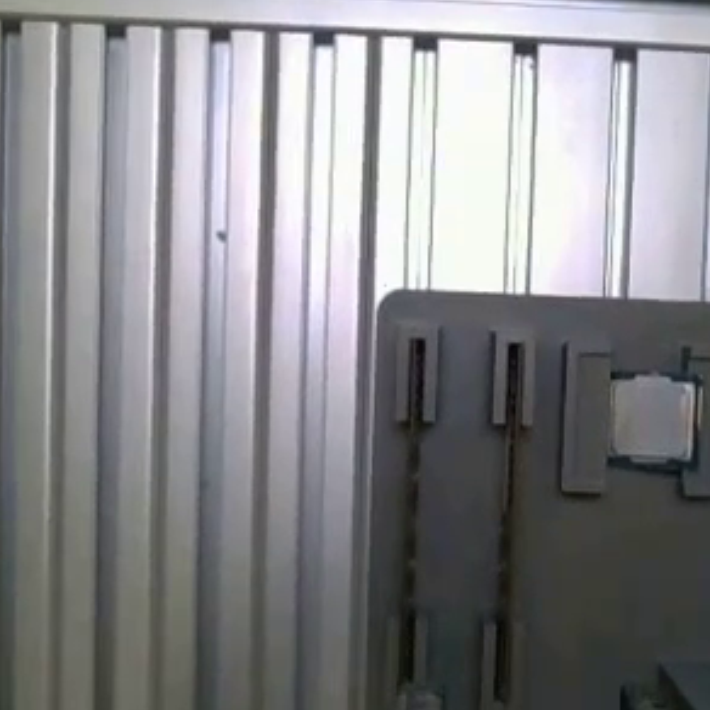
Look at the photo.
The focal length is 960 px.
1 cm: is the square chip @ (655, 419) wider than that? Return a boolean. True
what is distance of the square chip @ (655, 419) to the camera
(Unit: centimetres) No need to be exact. The camera is 37 cm from the square chip @ (655, 419).
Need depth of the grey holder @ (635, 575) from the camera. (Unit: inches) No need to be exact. Around 15 in.
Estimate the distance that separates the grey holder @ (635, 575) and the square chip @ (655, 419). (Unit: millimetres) About 62 mm apart.
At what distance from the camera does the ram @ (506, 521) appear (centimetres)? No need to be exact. Approximately 37 cm.
